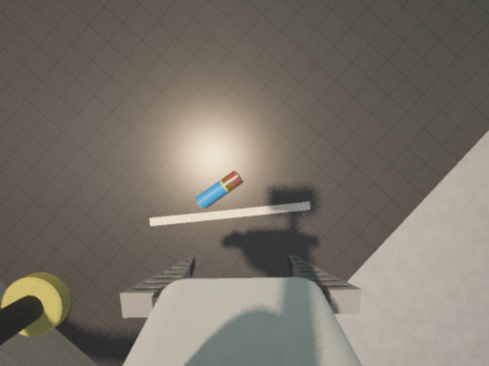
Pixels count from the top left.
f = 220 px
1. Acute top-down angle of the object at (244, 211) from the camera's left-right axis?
Approximately 6°
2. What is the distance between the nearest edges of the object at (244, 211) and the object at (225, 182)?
Approximately 0.008 m
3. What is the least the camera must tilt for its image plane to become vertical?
Approximately 88°
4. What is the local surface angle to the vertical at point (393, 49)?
Approximately 90°
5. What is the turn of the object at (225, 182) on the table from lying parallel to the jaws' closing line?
Approximately 34°
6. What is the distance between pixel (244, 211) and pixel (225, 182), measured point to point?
Approximately 0.054 m
